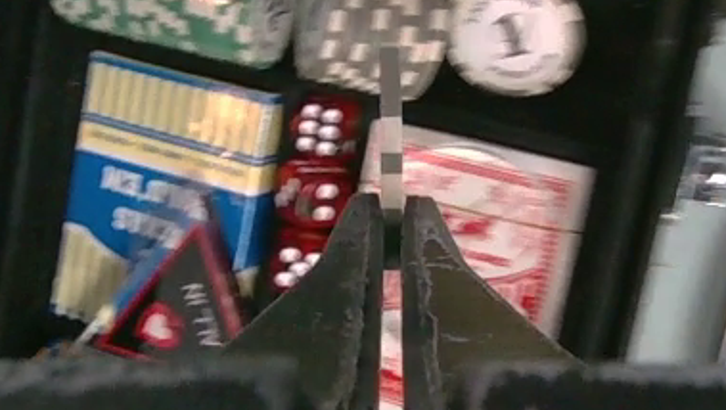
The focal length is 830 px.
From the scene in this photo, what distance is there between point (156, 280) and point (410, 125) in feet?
0.312

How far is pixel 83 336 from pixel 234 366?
0.262 metres

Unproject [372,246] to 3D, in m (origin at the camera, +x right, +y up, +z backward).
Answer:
(0.002, -0.005, -0.114)

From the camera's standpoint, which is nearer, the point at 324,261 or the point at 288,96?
the point at 324,261

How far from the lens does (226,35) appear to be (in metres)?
0.236

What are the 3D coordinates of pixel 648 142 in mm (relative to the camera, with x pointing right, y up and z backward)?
(75, 16, -211)

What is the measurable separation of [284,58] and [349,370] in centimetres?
19.0

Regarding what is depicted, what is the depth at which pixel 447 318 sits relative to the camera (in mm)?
89

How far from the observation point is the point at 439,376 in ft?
0.239

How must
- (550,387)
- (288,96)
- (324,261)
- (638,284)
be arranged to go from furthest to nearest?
(288,96)
(638,284)
(324,261)
(550,387)

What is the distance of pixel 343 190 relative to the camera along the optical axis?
0.253m

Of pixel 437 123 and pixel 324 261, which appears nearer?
pixel 324 261

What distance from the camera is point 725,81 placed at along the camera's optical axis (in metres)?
0.238

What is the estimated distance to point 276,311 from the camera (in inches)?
3.66

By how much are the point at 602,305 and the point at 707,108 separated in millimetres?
72

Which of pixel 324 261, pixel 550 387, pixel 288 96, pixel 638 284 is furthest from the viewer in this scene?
pixel 288 96

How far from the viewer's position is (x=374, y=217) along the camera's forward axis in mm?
127

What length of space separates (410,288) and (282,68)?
16.6 cm

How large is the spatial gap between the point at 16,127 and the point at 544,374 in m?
0.263

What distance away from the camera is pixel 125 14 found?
0.805 ft

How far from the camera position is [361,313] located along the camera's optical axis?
9.2 cm

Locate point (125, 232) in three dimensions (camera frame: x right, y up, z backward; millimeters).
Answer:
(-77, -8, -276)
